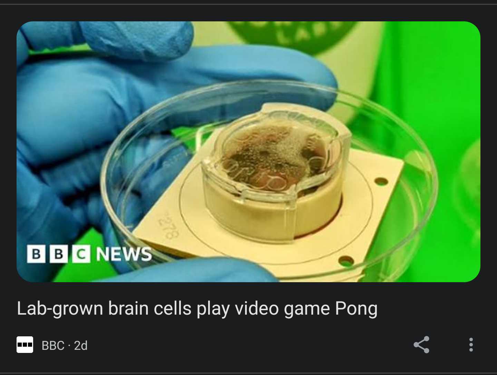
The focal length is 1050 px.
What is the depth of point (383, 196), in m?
0.18
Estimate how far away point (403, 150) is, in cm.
18.8
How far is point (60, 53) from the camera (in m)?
0.19
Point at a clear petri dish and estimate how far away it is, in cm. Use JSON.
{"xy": [237, 100], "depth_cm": 19.4}
